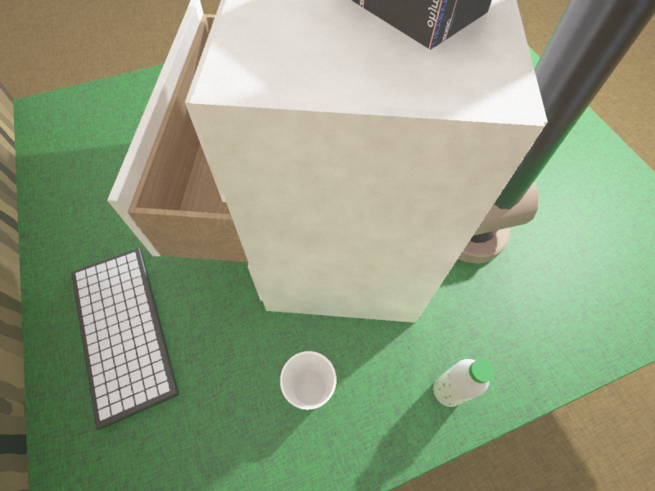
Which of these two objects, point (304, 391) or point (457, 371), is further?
point (304, 391)

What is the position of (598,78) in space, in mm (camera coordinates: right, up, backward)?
(308, 189, -454)

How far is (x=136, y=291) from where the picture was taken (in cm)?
74.2

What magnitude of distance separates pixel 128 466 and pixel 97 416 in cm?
9.4

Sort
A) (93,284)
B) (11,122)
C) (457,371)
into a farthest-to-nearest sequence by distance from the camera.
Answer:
1. (11,122)
2. (93,284)
3. (457,371)

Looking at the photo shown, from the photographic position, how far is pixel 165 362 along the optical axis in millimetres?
684

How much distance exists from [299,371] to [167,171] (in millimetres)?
382

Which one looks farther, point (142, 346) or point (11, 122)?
point (11, 122)

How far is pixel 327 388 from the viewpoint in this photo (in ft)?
2.137

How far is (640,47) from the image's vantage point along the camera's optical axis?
2.104 meters

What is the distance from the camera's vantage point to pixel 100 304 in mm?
729

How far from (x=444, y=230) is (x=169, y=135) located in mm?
415

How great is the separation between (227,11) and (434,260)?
14.28 inches

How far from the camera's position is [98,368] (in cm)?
67.5

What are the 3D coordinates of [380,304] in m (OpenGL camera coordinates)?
(0.088, -0.098, -0.668)

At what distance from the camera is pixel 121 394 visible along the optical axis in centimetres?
65.5

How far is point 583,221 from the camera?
846 mm

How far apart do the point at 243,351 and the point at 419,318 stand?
325 millimetres

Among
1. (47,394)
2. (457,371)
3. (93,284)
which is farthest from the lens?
(93,284)

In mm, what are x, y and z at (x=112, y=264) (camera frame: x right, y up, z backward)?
(-413, -37, -768)

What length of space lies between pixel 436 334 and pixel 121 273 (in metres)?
0.601

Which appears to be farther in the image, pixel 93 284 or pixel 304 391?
pixel 93 284

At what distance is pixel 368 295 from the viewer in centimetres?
64.0
